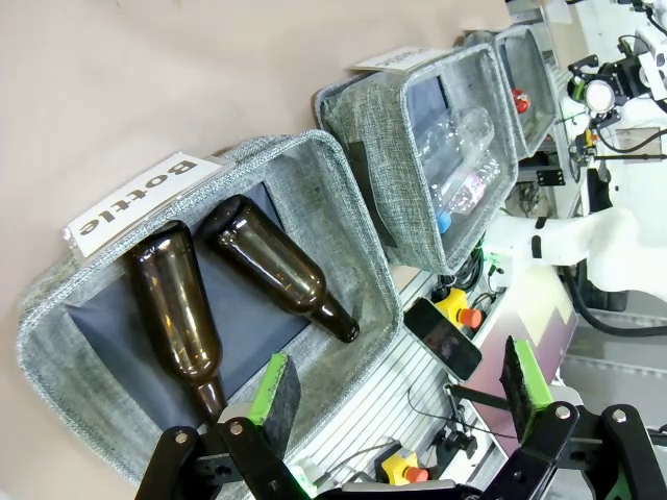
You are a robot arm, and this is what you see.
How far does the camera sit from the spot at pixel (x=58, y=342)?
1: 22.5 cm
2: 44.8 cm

1

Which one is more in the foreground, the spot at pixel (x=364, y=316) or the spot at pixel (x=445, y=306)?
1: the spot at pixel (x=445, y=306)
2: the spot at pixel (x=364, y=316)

2

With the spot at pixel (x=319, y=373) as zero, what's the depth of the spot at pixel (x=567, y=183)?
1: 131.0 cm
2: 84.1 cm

1

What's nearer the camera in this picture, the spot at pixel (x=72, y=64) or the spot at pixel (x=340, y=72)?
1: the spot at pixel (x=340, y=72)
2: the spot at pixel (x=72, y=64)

2

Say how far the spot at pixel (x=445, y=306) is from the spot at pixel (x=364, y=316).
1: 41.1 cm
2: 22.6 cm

1

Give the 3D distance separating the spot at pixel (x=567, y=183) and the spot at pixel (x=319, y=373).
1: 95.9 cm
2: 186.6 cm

2

